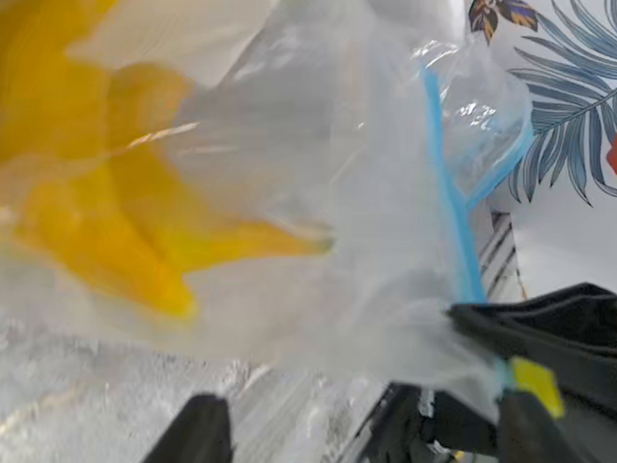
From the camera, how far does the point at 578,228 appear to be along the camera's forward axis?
2.453ft

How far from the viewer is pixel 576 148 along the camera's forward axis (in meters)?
0.710

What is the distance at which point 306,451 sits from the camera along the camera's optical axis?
0.423 meters

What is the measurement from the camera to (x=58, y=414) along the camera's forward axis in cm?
28.0

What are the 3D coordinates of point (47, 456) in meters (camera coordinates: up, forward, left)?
(-0.080, 0.278, 0.103)

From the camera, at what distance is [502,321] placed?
0.632 feet

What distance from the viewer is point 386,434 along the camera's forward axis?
493mm

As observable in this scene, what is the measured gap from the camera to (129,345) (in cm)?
30.5

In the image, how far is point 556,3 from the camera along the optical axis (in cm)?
66.0

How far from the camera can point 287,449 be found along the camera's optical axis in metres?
0.408
